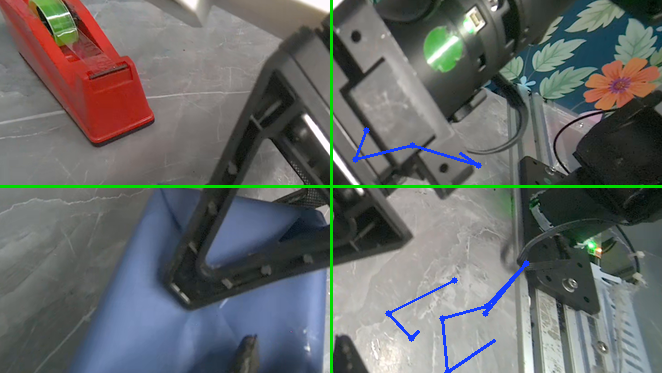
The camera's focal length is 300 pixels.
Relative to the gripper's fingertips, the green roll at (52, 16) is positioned 21.0 centimetres left, 9.0 centimetres up and 23.7 centimetres forward.
